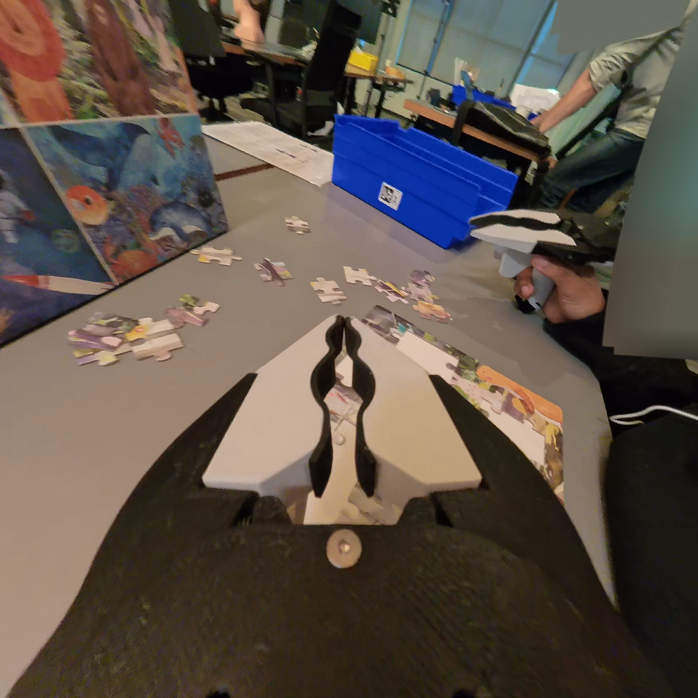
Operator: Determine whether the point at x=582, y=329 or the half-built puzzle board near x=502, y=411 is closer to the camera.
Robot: the half-built puzzle board near x=502, y=411
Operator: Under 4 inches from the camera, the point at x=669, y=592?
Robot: no
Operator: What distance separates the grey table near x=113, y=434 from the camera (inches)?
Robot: 7.0 inches
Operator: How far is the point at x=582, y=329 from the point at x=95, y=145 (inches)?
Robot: 19.9 inches
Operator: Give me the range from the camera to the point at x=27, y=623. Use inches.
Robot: 4.8 inches
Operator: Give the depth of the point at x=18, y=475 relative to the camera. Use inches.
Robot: 6.0 inches
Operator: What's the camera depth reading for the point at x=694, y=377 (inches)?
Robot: 12.9 inches
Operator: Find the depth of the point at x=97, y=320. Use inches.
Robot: 8.9 inches
